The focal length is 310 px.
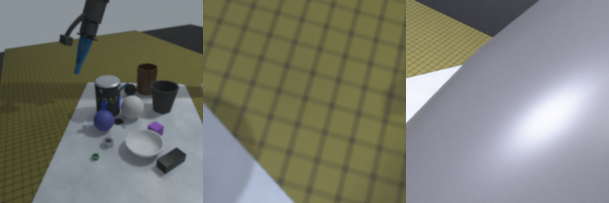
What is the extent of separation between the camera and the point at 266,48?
214 mm

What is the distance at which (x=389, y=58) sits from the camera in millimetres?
215

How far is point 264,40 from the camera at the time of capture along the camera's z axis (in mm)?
216

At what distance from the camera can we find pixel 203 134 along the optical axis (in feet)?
0.66
